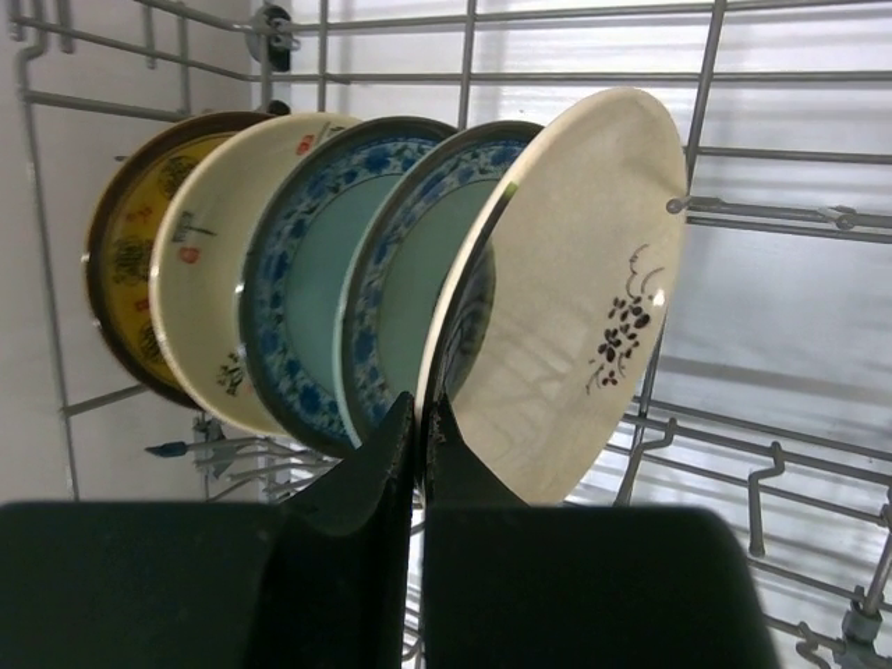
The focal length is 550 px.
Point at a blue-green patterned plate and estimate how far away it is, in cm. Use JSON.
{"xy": [317, 216], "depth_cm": 21.3}
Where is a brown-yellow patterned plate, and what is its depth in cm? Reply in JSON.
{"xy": [131, 208], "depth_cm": 23.6}
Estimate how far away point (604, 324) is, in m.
0.213
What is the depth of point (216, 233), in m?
0.227
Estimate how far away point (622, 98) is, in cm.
14.6
